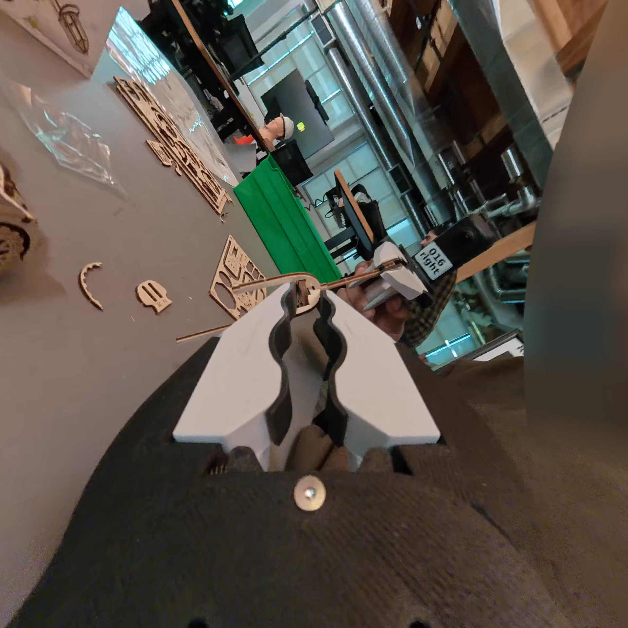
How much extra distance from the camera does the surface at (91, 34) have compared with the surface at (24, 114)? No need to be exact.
~7 cm

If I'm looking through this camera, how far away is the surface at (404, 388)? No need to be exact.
~8 cm

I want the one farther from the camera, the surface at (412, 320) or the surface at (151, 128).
the surface at (412, 320)

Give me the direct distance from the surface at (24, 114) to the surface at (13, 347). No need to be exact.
~16 cm

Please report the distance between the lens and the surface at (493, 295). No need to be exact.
~386 cm

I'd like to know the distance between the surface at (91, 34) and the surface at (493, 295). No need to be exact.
~460 cm

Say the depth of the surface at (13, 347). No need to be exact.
~11 cm

